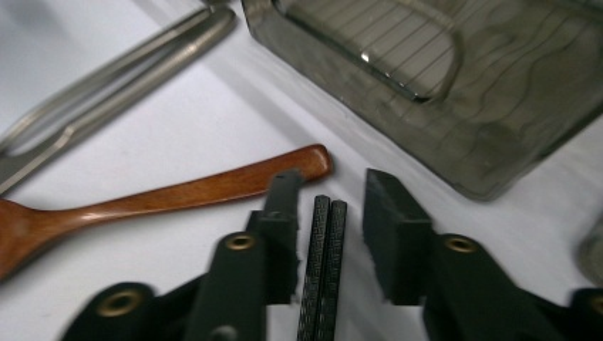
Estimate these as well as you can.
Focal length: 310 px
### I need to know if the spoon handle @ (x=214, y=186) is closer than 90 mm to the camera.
No

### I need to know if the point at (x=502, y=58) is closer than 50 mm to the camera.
No

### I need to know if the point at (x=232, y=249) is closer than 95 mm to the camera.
Yes

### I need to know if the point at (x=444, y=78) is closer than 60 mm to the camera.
No

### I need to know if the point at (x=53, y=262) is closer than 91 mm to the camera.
No

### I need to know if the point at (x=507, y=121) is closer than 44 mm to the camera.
No

